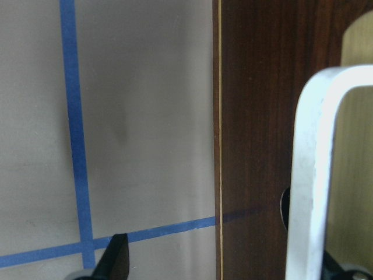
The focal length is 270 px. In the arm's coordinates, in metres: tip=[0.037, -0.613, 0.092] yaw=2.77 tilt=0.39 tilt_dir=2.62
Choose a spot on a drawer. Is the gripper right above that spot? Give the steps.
Drawer: pixel (256, 116)
Where the gripper would land: (163, 188)
Gap right in the picture ≈ 0.051 m
Gap up in the picture ≈ 0.068 m
Picture right, in the arm's axes = (cos(yaw), sin(yaw)) = (cos(2.77), sin(2.77)) = (-0.932, 0.363)
Picture up, in the arm's axes = (-sin(yaw), cos(yaw)) = (-0.363, -0.932)
Move = gap right * picture right + gap up * picture up = 0.051 * (-0.932, 0.363) + 0.068 * (-0.363, -0.932) = (-0.072, -0.045) m
New position = tip + move = (0.037, -0.613) + (-0.072, -0.045) = (-0.035, -0.658) m
Distance to move = sqrt((-0.072)^2 + (-0.045)^2) = 0.085 m
Lined up (within 0.02 m)? 0.085 >= 0.02, so no
